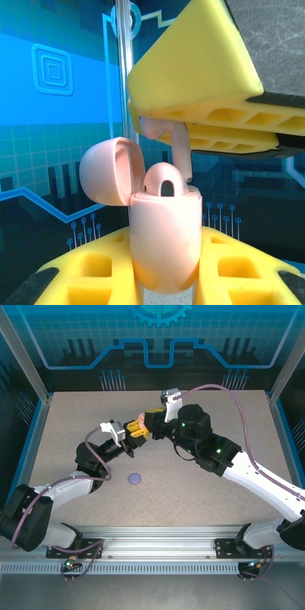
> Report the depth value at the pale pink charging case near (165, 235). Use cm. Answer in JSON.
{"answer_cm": 6.1}
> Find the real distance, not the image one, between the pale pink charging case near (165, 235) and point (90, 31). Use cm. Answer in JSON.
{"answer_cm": 79.3}
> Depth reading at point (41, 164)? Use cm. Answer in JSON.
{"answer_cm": 60.5}
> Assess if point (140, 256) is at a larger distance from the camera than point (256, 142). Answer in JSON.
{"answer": false}
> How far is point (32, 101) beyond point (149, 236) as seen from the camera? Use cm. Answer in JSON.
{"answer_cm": 52.2}
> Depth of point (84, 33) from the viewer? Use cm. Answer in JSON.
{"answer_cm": 71.5}
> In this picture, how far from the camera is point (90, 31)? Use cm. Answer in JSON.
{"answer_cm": 73.4}
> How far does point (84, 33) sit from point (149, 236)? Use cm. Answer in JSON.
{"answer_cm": 77.2}
